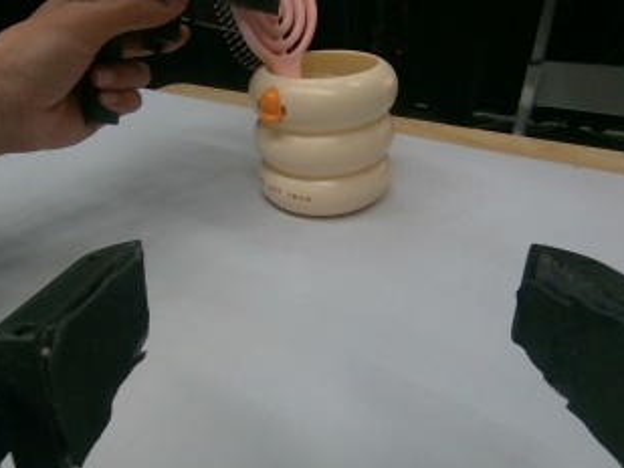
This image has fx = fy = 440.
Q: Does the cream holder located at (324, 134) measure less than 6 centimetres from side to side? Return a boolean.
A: False
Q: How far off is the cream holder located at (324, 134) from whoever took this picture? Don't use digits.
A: Twenty-nine centimetres
